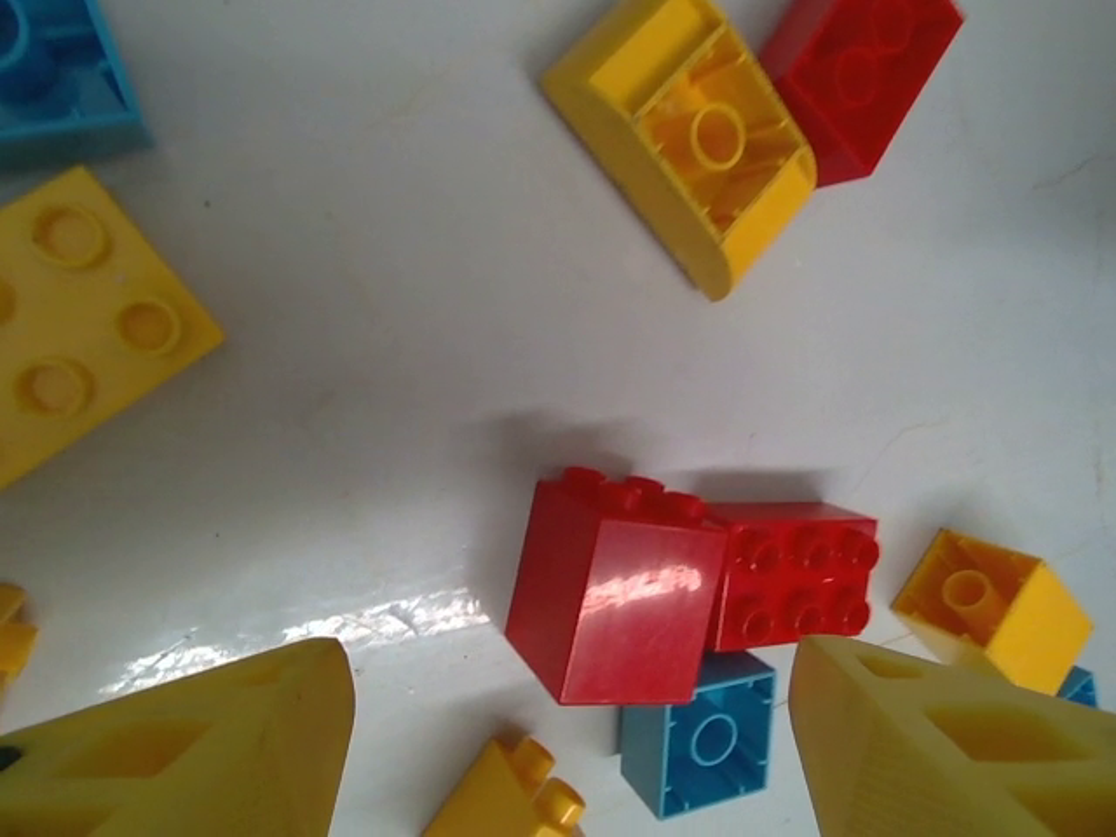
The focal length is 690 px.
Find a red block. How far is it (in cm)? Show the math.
Pixel: (850, 65)
Endpoints: (777, 29), (909, 108)
Apparent span = sqrt((909 - 777)^2 + (108 - 29)^2) = 154 px
True span ≈ 3.6 cm
Depth = focal length * true span / apparent span = 690 * 3.6 / 154 = 16.1 cm
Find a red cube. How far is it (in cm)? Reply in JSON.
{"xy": [799, 562], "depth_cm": 16.5}
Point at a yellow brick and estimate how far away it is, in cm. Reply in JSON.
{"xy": [98, 321], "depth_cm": 10.4}
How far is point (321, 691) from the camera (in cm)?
8.5
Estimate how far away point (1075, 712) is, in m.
0.068
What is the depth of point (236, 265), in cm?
12.7
